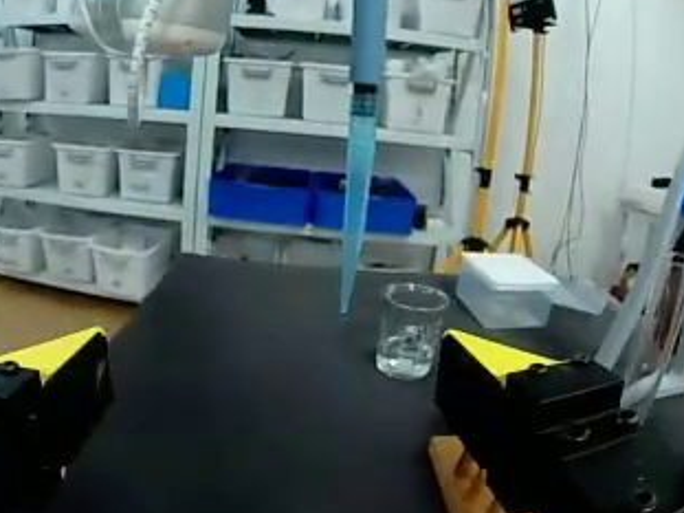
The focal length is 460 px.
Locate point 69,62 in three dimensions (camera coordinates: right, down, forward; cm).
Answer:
(-118.8, -81.9, 164.5)

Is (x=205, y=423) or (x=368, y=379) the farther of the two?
(x=368, y=379)

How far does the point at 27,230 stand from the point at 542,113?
280.5 centimetres

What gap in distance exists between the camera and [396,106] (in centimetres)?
179.8

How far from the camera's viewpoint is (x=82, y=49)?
2035 mm

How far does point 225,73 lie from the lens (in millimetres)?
1776

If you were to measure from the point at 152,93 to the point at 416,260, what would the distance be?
152.3cm

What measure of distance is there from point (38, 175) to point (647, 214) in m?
3.08

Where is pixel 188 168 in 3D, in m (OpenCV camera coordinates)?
(-0.633, -0.356, 1.814)

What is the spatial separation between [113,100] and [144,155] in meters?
0.30

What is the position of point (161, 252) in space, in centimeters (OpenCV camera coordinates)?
(-82.8, -0.5, 203.7)

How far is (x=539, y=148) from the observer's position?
2.42 m

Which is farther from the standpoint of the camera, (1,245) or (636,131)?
(636,131)

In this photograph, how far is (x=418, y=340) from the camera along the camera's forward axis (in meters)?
0.44

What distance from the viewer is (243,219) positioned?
1.86 meters

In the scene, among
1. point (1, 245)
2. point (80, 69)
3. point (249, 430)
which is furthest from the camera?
point (1, 245)

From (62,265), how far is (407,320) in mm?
1992

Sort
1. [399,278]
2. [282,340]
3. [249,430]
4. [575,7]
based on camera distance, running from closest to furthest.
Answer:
1. [249,430]
2. [282,340]
3. [399,278]
4. [575,7]

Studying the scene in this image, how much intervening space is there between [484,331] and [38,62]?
6.863 ft

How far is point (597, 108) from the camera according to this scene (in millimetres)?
2397

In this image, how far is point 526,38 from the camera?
222.1 centimetres

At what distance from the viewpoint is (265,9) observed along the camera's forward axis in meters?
1.85

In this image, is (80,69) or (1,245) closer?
(80,69)
